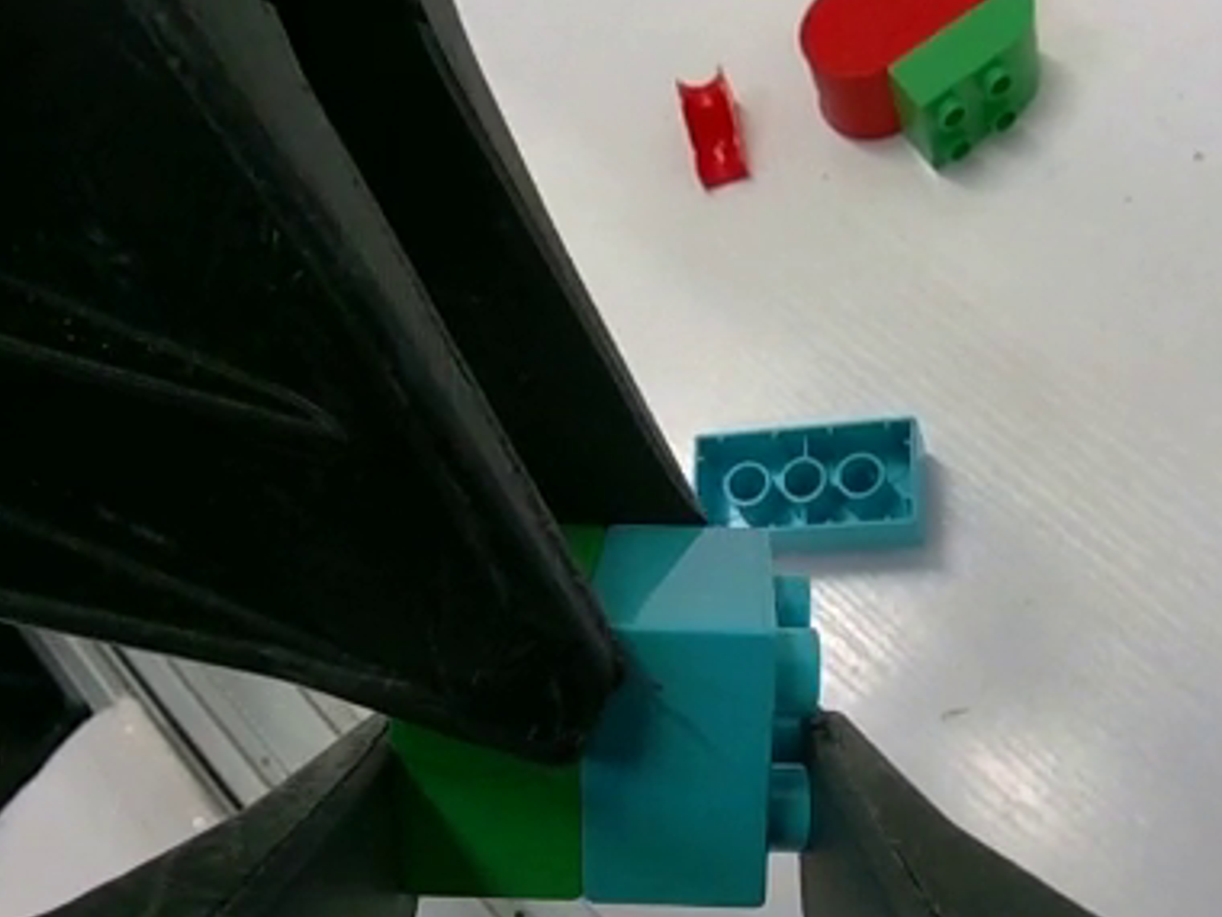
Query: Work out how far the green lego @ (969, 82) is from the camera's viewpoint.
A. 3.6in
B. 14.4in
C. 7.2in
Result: B
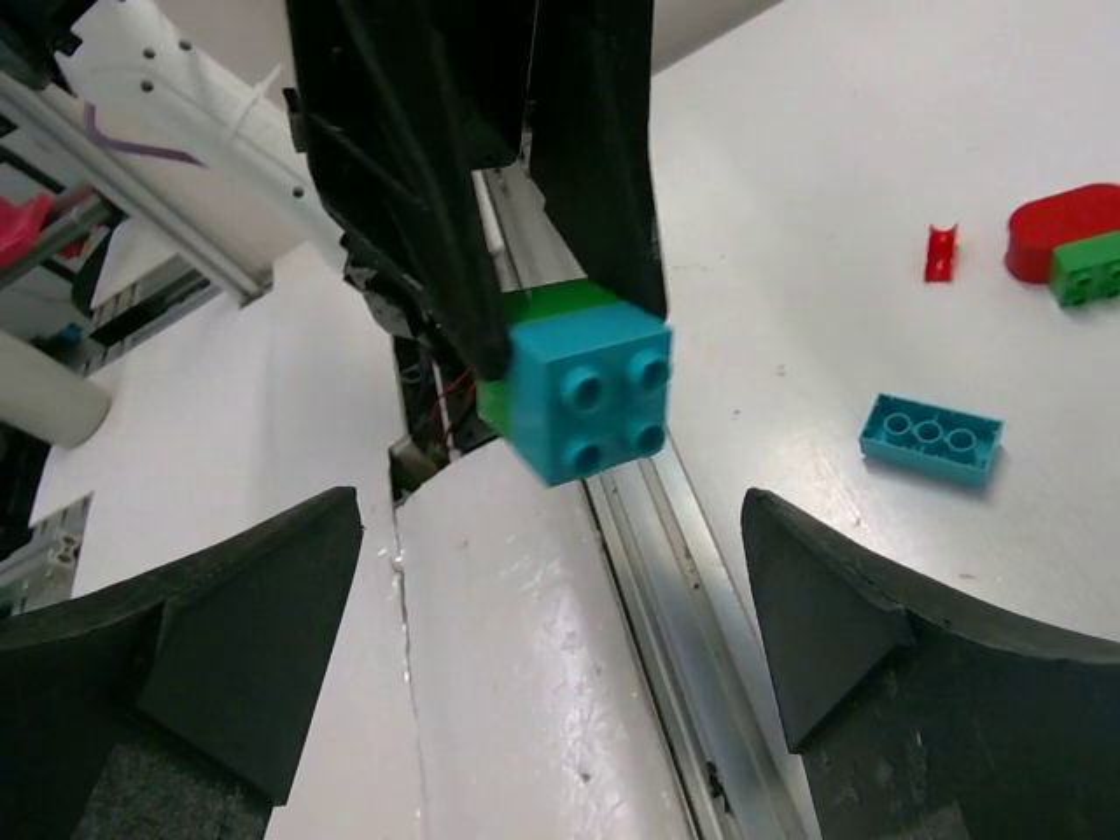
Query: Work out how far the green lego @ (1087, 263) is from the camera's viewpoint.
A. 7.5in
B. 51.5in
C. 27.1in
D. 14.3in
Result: D
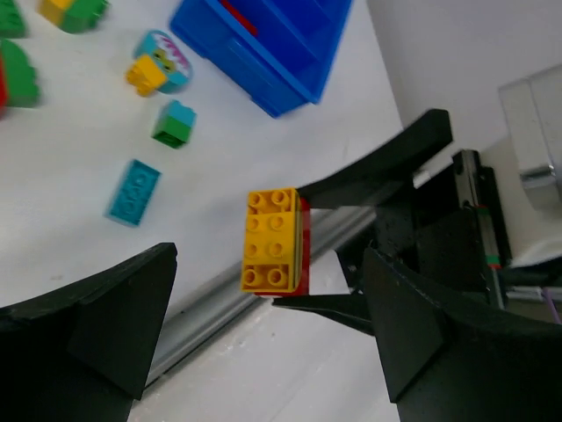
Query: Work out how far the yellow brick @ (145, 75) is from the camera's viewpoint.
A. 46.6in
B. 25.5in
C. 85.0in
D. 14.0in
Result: D
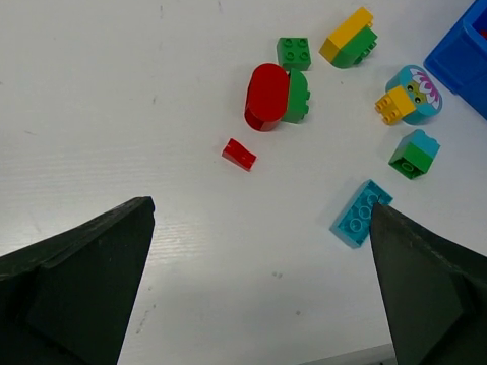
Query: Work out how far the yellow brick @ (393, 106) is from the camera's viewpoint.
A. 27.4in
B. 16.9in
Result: B
